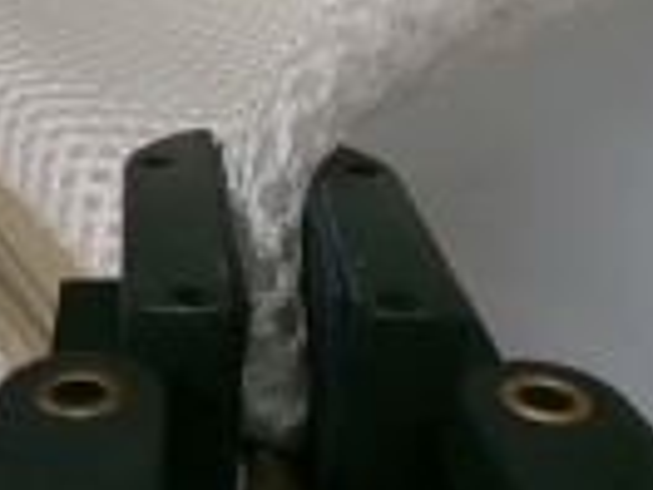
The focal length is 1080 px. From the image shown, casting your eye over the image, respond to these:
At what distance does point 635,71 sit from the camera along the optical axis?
209mm

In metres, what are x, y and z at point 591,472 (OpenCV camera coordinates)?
(0.015, 0.013, 0.066)

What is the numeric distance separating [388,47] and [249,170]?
2.5 centimetres

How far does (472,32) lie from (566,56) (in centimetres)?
9.4

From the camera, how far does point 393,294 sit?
79 mm

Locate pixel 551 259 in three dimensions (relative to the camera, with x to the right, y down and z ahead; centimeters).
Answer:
(3.7, 0.2, 19.1)

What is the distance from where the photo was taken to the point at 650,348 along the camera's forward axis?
0.179 m

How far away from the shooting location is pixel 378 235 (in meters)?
0.088

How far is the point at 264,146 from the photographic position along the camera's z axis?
0.106m

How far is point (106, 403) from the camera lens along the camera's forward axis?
0.069 m

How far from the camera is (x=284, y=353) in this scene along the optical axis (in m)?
0.094

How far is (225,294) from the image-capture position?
0.079 metres

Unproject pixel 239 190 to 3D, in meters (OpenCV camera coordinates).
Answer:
(-0.008, -0.005, 0.102)

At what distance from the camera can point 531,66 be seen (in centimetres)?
21.4

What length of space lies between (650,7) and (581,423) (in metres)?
0.162
